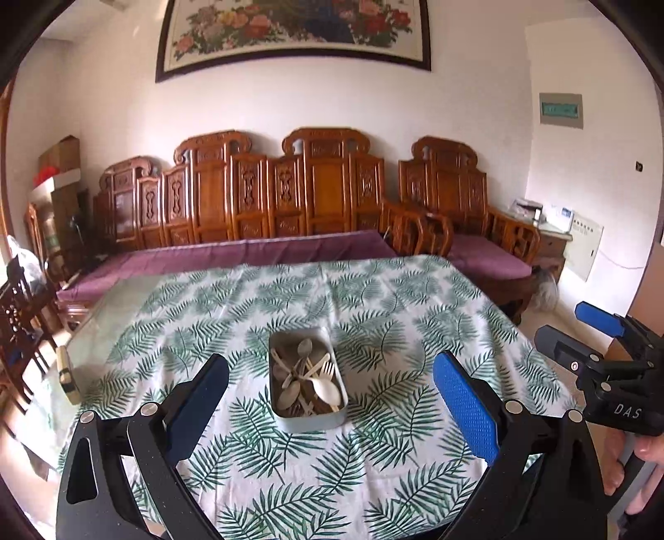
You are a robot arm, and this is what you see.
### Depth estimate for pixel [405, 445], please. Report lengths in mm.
It's about 341 mm away.

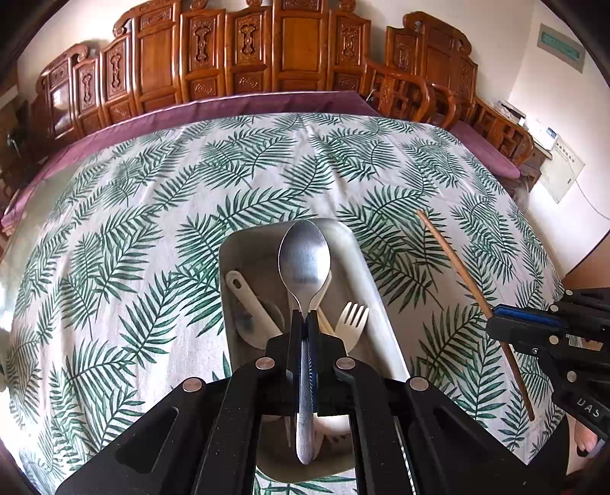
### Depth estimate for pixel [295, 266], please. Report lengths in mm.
It's about 134 mm away.

